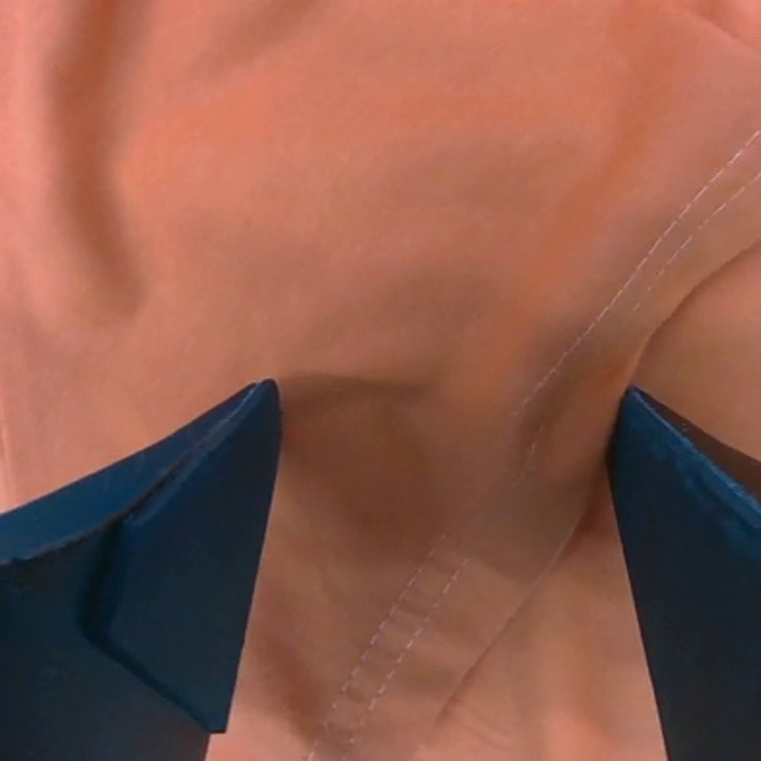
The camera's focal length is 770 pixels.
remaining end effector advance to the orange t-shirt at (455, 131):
3.0 cm
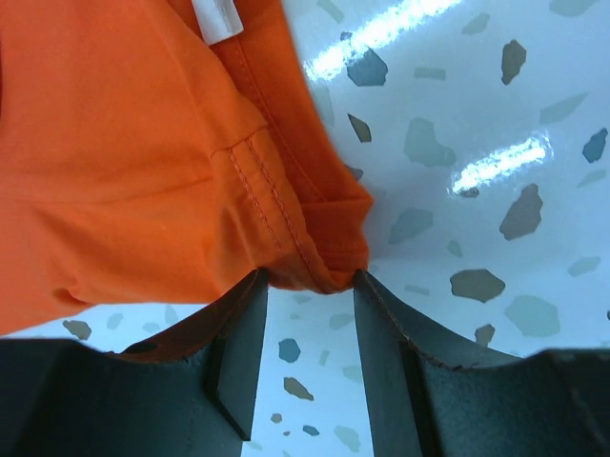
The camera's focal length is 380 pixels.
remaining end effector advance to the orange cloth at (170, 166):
3.9 cm
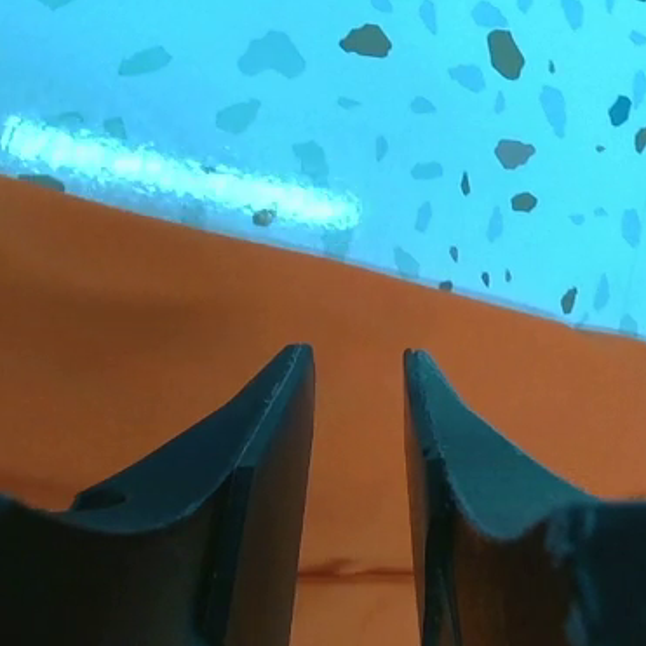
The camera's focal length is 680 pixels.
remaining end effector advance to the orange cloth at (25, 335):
2.0 cm
